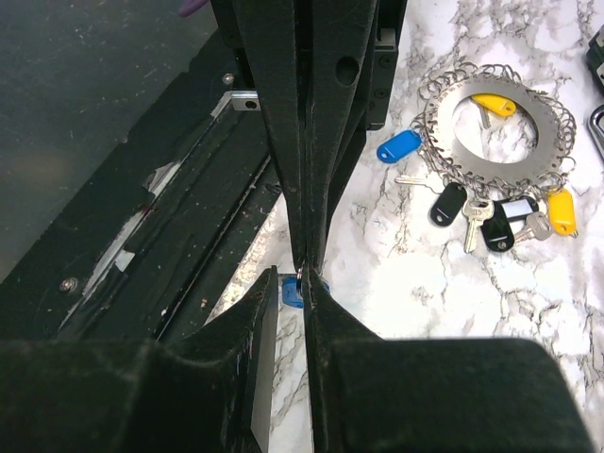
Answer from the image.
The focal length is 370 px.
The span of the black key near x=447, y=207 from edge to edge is 22 mm.
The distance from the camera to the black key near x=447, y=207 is 324 mm.
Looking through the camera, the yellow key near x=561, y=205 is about 331 mm away.
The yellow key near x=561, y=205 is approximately 22 mm in width.
